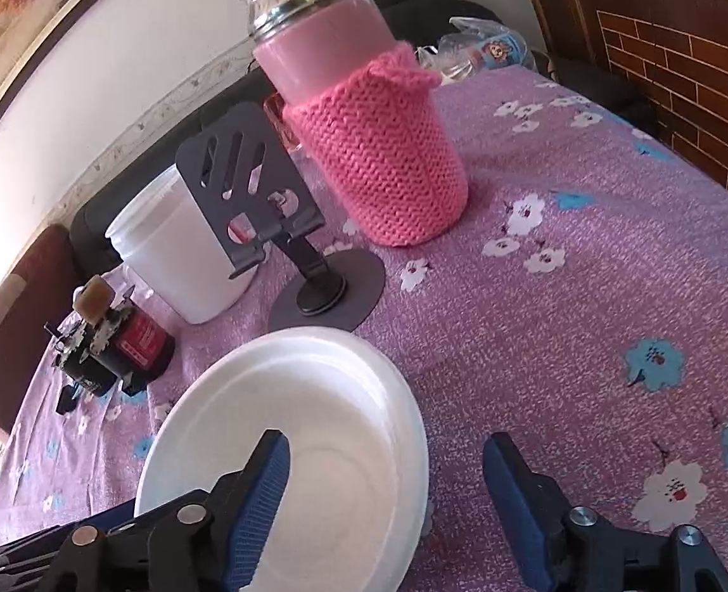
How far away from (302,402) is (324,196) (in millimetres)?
225

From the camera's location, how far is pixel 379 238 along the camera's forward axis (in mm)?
238

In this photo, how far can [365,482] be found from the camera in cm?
14.4

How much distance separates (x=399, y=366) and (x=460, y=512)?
74 millimetres

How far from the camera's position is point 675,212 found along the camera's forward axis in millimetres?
146

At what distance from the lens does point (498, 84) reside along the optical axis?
35.9cm

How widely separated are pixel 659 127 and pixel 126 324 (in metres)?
1.101

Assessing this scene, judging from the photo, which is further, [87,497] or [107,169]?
[107,169]

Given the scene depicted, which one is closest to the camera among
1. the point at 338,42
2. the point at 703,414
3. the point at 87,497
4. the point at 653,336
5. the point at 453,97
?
the point at 703,414

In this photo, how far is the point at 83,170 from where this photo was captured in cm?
138.3

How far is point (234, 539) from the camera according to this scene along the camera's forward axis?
6.7cm

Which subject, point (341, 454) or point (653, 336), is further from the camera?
point (341, 454)

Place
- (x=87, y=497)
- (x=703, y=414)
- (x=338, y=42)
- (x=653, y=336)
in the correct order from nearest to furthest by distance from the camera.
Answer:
1. (x=703, y=414)
2. (x=653, y=336)
3. (x=338, y=42)
4. (x=87, y=497)

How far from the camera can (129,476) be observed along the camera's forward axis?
0.696ft

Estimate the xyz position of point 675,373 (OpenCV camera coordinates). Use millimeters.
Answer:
(115, 25, 107)

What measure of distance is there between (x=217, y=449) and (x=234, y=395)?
0.027 m

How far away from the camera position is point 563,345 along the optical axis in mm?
142

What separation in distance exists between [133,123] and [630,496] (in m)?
1.808

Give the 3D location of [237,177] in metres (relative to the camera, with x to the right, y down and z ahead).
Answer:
(-0.067, -0.064, 0.194)

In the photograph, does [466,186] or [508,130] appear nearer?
[466,186]

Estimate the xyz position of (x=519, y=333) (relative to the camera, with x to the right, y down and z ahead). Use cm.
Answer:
(6.6, 1.5, 15.7)

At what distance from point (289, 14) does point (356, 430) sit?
190 millimetres

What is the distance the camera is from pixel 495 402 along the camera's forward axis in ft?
0.469
